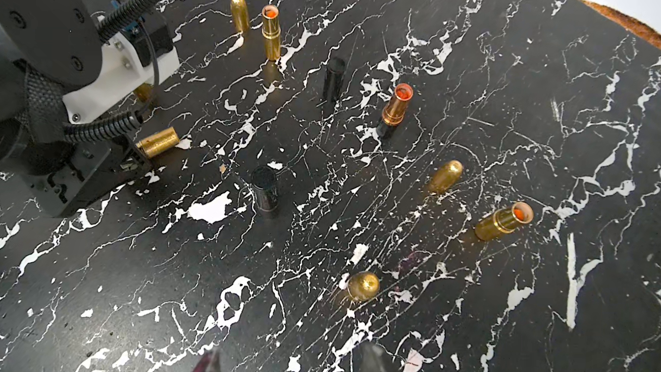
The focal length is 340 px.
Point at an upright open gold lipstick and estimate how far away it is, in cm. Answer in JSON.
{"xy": [271, 30], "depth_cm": 35.0}
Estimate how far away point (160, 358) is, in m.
0.283
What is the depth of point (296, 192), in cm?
33.3
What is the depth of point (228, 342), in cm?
28.7
